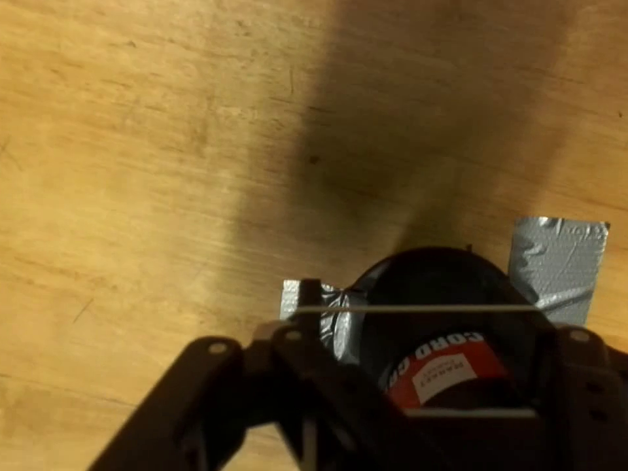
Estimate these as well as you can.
The 3D distance between pixel (26, 177) and pixel (95, 174) comes to 3.5 cm.
The 3D distance between pixel (566, 273) and pixel (582, 104) comes to 8.5 cm.
The 3D distance between pixel (275, 200) and pixel (308, 80) comes to 6.0 cm.
Of pixel (487, 417) and pixel (308, 80), the shallower in depth is pixel (487, 417).
The range from the camera to pixel (566, 273) is 25.1 cm.
Relative to the camera, pixel (95, 174) sits at a depth of 23.9 cm.
The camera is separated from pixel (582, 104) by 22.7 cm.
